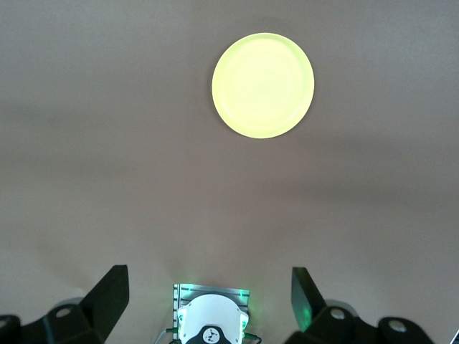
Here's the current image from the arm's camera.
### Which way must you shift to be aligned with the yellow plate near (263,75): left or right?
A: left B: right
B

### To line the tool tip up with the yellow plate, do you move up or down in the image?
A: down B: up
B

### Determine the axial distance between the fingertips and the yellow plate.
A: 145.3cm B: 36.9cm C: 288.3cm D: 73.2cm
B

